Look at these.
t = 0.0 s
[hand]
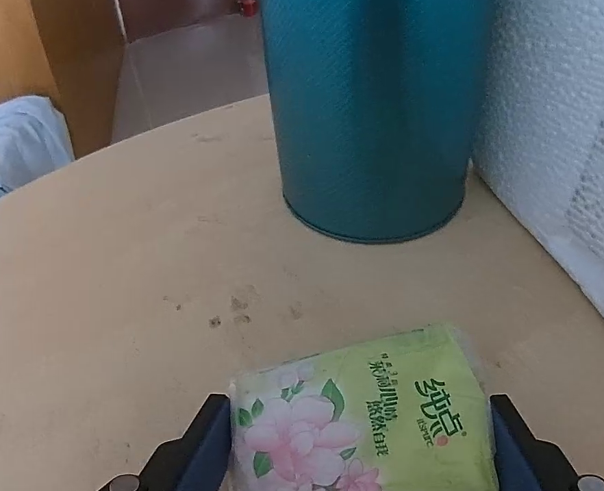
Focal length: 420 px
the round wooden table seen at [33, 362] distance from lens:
0.131 m
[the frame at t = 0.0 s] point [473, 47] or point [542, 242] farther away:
point [542, 242]
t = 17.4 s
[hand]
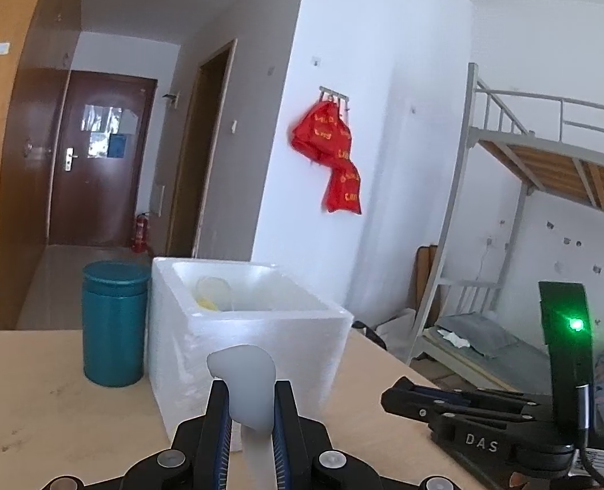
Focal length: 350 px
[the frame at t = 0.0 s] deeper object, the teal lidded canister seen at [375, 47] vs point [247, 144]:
point [247, 144]
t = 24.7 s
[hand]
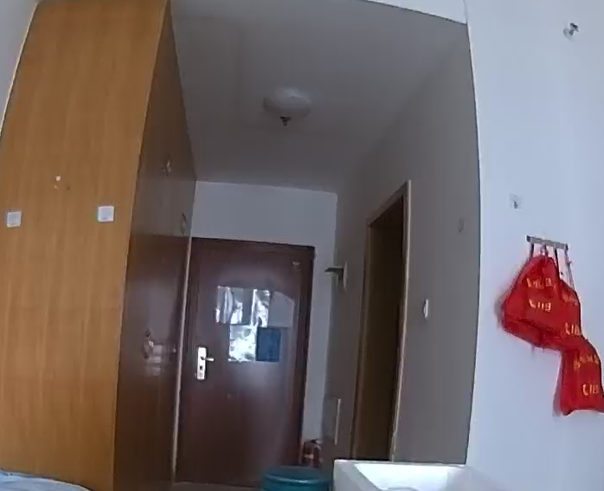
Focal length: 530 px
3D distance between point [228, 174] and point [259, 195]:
0.356 m
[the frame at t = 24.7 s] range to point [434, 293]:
2.269 m
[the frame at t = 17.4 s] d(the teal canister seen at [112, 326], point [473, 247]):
2.498 m
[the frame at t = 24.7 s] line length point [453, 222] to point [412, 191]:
0.574 m
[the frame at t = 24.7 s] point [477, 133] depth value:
2.003 m
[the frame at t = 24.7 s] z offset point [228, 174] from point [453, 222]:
2.097 m
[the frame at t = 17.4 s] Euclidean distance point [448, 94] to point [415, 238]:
1.147 m
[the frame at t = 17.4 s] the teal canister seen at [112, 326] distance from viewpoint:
0.354 m
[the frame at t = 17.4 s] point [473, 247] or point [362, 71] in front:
point [362, 71]
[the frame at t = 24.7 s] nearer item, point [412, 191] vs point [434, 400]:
point [434, 400]
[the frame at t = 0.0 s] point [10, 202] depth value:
0.211 m
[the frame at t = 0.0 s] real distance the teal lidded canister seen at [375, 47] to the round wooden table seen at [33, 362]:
0.157 m
